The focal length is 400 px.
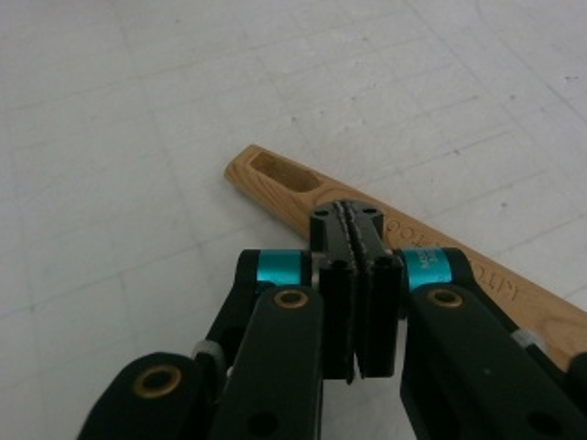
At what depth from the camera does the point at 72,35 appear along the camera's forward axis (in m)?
0.169

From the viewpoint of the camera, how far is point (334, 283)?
0.073 m

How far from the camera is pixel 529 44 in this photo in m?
0.173

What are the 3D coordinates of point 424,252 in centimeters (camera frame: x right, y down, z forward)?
(2.6, 0.6, 7.7)

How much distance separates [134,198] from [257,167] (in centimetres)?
4.1

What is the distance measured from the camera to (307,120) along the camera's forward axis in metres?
0.148

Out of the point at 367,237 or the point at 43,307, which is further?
the point at 43,307

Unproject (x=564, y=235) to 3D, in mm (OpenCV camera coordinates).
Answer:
(87, 5, 126)

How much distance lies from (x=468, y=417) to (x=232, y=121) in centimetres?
12.3

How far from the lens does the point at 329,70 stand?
6.35 inches

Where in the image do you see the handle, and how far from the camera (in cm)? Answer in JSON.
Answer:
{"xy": [279, 175], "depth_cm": 12.4}

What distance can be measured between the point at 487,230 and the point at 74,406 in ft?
0.417

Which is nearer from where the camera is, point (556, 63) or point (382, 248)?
point (382, 248)

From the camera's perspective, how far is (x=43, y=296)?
113 mm

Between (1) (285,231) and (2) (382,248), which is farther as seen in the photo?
(1) (285,231)

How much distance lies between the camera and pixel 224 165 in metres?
0.137

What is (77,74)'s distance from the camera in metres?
0.157
